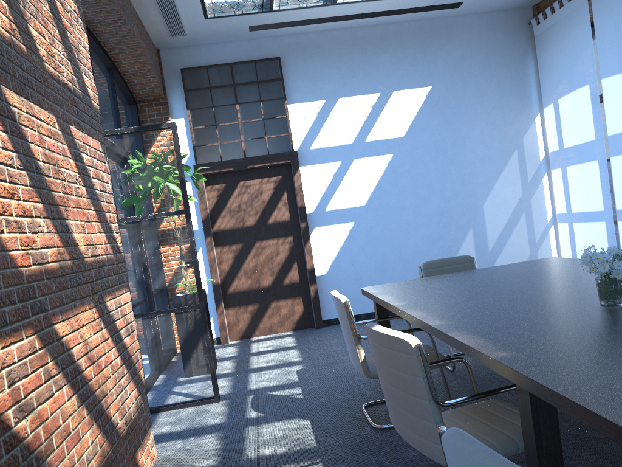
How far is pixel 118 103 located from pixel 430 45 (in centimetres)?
425

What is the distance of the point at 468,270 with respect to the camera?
4785 millimetres

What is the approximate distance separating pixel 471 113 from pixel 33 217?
659cm

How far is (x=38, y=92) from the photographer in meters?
2.52

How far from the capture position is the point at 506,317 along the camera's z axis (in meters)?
2.72

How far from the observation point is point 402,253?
24.8ft

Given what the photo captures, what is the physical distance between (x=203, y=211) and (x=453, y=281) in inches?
156

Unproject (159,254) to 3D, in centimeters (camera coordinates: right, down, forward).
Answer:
(-131, 0, 466)

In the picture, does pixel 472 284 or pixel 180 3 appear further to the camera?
pixel 180 3

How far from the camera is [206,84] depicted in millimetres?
7148

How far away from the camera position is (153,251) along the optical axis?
15.3 ft

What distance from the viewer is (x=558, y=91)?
23.4ft

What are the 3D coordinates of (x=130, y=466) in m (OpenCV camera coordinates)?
(-1.02, 1.20, 3.05)

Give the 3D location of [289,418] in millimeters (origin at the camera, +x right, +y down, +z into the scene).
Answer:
(-163, 1233, 4060)

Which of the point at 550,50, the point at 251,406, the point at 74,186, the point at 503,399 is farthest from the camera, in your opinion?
the point at 550,50

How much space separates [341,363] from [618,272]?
3235mm

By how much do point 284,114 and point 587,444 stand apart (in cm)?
554

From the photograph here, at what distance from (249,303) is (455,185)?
10.9 ft

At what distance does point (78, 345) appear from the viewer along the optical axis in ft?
8.32

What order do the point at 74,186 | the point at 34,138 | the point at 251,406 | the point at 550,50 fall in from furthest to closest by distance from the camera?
1. the point at 550,50
2. the point at 251,406
3. the point at 74,186
4. the point at 34,138

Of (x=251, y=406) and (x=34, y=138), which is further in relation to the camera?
(x=251, y=406)

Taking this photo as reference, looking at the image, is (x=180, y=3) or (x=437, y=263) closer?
(x=437, y=263)

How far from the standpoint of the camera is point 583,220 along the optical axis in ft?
23.1
